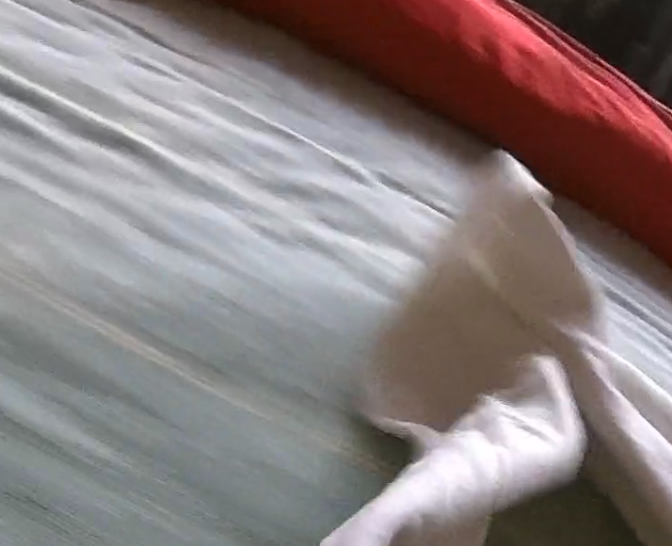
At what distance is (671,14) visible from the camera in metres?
1.327

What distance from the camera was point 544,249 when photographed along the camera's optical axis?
0.272 meters

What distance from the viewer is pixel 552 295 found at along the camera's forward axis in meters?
0.270

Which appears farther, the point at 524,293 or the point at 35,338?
the point at 524,293

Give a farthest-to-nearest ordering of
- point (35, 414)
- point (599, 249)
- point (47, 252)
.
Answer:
point (599, 249) → point (47, 252) → point (35, 414)

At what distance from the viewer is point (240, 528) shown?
191 mm

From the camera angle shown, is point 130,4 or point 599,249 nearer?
point 130,4

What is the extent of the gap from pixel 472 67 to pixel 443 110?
0.158 feet

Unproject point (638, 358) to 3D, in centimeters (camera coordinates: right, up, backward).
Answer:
(21.5, -5.4, -46.5)

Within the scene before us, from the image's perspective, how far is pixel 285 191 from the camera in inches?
14.49

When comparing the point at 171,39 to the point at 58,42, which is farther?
the point at 171,39

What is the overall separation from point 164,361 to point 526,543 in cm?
14.8

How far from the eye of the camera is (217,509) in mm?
192

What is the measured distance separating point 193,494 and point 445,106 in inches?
19.52

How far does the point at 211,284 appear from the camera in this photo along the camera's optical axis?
0.896 ft

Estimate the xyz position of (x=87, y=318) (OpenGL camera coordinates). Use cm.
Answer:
(-8.3, -1.3, -22.5)

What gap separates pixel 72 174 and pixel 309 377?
0.133m

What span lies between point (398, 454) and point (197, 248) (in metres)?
0.117

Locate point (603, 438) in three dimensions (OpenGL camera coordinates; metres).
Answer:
(0.102, -0.060, -0.249)

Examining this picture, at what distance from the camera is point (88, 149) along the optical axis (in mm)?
305

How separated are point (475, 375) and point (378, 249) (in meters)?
0.123

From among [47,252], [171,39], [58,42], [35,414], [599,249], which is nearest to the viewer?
[35,414]

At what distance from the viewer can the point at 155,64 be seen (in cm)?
41.5
